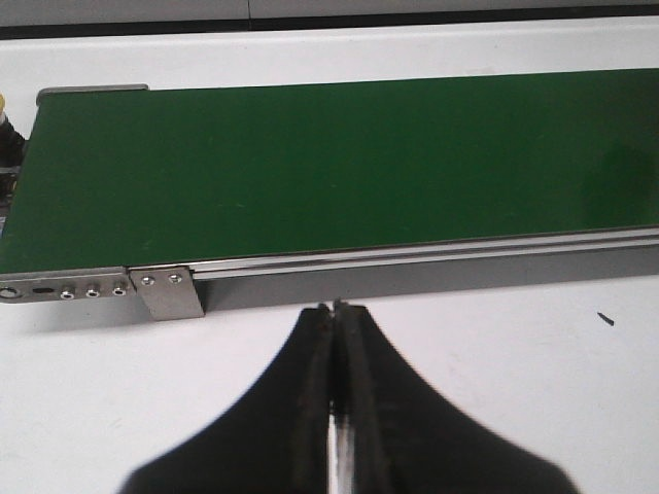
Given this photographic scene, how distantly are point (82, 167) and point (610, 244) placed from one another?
34.8cm

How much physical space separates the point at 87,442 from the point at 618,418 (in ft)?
1.08

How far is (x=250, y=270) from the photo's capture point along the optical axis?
30.7cm

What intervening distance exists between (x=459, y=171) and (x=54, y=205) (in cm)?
26.2

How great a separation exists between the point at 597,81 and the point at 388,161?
190 mm

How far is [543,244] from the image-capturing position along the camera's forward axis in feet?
1.05

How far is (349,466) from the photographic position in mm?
84

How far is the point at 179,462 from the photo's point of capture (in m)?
0.06

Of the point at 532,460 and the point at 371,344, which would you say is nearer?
the point at 532,460

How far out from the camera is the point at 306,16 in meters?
0.55

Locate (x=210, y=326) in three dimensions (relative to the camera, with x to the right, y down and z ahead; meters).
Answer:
(-0.082, 0.071, 0.348)

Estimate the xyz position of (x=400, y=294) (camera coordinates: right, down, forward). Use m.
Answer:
(0.051, 0.052, 0.369)

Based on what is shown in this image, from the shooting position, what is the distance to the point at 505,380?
337 millimetres

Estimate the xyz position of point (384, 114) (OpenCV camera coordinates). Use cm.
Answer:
(4.0, -8.1, 37.4)

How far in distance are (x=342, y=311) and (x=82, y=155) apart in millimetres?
286

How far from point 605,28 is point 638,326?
0.36 metres

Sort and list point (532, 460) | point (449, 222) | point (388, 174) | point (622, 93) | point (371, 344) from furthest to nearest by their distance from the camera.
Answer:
point (622, 93), point (388, 174), point (449, 222), point (371, 344), point (532, 460)

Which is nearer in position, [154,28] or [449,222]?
[449,222]

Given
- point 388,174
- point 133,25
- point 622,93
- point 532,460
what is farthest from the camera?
point 133,25

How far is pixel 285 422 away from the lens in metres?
0.07

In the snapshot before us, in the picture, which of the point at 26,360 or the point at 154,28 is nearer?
the point at 26,360

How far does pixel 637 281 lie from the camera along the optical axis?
385 mm

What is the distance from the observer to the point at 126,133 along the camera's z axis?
352mm
